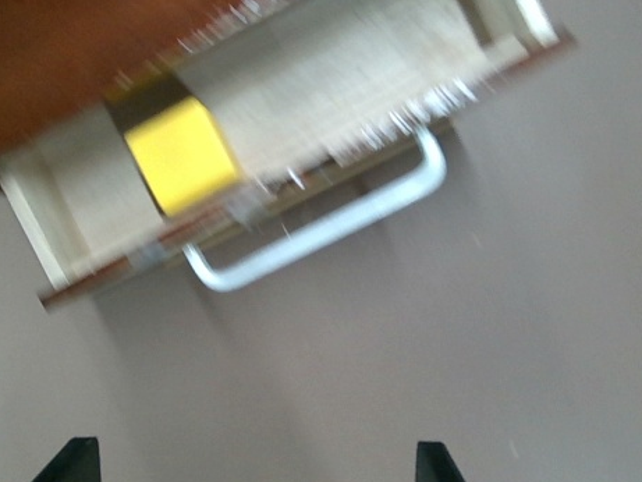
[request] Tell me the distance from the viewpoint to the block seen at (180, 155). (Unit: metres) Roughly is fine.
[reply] It's roughly 0.32 metres from the lens.
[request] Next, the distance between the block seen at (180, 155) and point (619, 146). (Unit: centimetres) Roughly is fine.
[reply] Just about 38 centimetres.
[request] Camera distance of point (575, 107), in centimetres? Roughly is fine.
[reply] I'd estimate 48 centimetres.
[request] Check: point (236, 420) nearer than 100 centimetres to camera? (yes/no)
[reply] Yes.
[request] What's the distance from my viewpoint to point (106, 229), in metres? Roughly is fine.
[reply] Close to 0.36 metres.
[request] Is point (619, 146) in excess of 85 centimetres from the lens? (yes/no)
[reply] No.
